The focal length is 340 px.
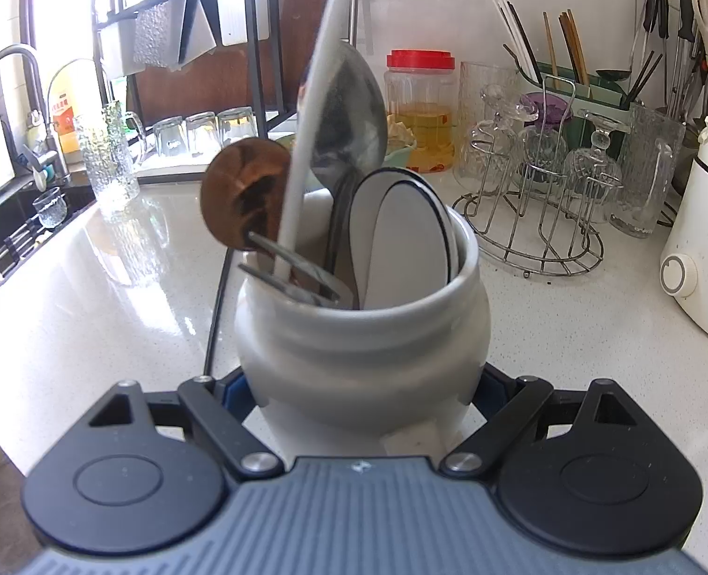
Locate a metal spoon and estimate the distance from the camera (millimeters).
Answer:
(351, 115), 89 millimeters

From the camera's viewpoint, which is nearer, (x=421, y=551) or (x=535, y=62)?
(x=421, y=551)

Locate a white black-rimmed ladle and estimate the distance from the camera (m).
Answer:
(404,243), 0.091 m

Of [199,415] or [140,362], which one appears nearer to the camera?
[199,415]

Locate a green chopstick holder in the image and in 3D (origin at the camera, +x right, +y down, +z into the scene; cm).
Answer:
(582, 90), at (29.1, -25.0, 31.6)

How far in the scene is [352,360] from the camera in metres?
0.075

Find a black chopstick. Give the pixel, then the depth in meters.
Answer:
[217, 307], 0.254 meters

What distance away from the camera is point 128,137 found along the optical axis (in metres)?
0.438

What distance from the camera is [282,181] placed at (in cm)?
7.9

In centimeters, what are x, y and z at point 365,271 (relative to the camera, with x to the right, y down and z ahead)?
(0.3, -0.5, 9.7)

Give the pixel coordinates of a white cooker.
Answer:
[699,251]

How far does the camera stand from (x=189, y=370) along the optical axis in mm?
210

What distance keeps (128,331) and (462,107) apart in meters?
0.462

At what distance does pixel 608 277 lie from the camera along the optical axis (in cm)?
26.6

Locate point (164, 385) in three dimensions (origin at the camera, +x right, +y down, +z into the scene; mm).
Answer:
(-127, 67, 200)

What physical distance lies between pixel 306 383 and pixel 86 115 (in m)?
0.536

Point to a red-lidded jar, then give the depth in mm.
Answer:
(420, 112), 407 mm

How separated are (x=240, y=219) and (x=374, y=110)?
51mm

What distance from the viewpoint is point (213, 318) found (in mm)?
245

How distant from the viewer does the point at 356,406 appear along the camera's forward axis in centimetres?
7.7

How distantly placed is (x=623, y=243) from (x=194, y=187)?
1.857 feet

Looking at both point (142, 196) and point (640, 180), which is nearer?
point (640, 180)

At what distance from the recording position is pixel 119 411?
69 millimetres
